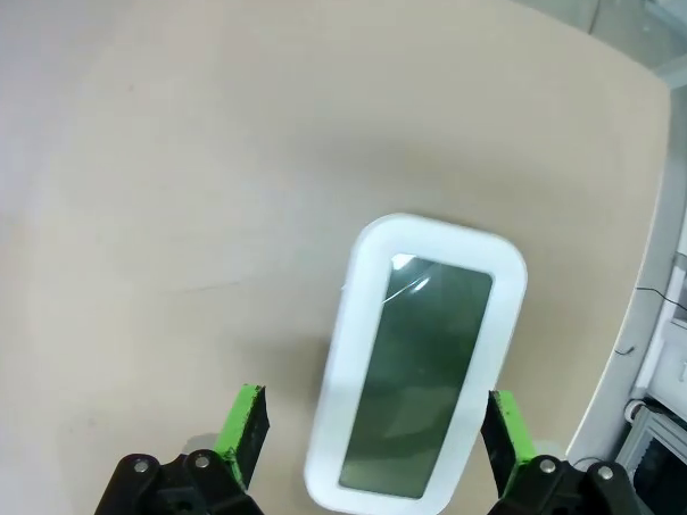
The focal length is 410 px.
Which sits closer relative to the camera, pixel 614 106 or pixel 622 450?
pixel 614 106

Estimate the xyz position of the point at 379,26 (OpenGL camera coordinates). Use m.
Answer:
(0.018, 0.119, -0.187)

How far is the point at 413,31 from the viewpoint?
0.186 m

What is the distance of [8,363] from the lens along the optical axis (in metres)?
0.224

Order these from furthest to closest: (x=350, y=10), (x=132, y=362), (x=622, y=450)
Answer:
(x=622, y=450) > (x=132, y=362) > (x=350, y=10)

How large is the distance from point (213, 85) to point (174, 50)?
3.5 cm

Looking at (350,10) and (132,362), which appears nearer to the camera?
(350,10)

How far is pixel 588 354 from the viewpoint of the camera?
0.200m

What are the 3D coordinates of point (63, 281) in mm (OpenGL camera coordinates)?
(-174, -13, -213)

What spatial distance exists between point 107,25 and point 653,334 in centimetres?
140.3

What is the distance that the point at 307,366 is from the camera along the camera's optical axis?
209 mm

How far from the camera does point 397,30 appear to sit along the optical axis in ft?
0.613

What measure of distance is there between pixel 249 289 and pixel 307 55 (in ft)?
0.406

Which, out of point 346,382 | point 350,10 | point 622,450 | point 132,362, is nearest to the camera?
point 346,382

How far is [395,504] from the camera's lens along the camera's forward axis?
6.67 inches

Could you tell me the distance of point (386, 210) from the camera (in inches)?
7.78

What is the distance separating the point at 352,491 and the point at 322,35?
0.224 m

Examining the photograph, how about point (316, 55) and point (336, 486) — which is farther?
point (316, 55)

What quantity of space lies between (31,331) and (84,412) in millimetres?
66

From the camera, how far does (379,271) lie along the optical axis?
15.9 centimetres

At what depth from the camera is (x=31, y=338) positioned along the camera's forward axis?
0.720ft

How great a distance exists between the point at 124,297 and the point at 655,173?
31.5 centimetres

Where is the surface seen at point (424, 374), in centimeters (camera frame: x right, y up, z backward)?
(3.4, -4.9, -16.4)
